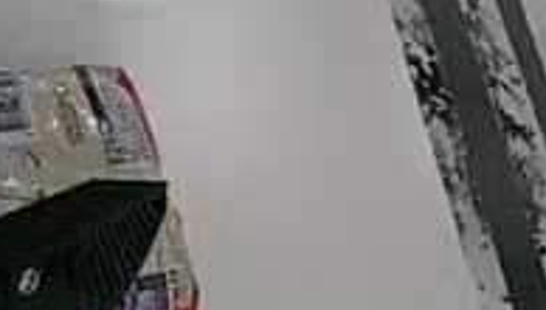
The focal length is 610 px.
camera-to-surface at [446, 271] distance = 55.3 cm
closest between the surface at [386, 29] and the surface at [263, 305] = the surface at [263, 305]
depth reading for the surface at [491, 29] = 269.3 cm
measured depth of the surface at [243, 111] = 46.1 cm
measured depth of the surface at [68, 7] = 39.6 cm
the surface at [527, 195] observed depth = 235.8 cm
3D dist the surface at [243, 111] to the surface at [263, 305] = 13.8 cm
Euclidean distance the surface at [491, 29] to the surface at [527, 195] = 81.8 cm
